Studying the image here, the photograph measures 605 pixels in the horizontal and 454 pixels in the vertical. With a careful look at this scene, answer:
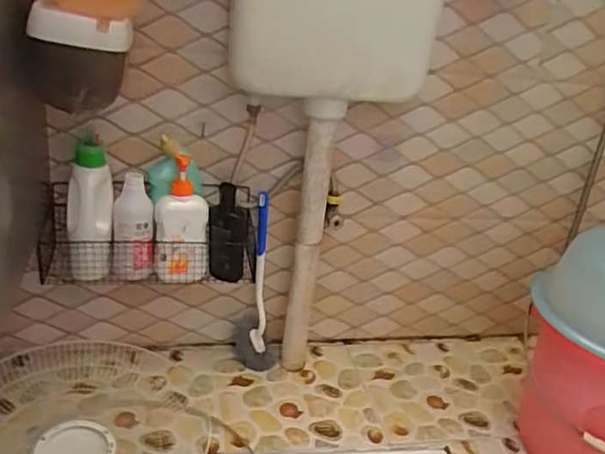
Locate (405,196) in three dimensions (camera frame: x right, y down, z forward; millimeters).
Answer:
(206, -62, 1229)

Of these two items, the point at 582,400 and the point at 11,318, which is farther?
the point at 11,318

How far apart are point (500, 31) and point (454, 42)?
87mm

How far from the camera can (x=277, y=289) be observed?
127.8 cm

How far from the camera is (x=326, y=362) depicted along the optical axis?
1.30 meters

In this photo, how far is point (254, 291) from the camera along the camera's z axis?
49.06 inches

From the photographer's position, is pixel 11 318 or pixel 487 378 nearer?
pixel 11 318

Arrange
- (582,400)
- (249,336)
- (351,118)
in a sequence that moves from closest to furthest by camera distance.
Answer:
(582,400), (351,118), (249,336)

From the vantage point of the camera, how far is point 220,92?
3.509 ft

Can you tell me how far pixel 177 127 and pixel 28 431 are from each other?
57.8cm

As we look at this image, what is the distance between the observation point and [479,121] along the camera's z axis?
1.17 m

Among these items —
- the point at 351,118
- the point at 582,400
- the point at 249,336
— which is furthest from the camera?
the point at 249,336

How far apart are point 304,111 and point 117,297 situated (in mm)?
525

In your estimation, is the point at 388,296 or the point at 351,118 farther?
the point at 388,296

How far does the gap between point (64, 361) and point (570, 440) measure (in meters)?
0.91

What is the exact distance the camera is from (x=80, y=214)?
3.247ft

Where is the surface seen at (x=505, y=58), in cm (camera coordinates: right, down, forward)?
(36.8, -30.6, 111.3)

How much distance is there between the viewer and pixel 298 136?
1115 mm

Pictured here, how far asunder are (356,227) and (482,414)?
1.434ft

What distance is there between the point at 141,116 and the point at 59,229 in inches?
10.79

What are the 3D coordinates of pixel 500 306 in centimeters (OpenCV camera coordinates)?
(45.2, 18.3, 140.2)

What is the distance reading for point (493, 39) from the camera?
3.744 feet

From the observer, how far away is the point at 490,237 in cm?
132.2
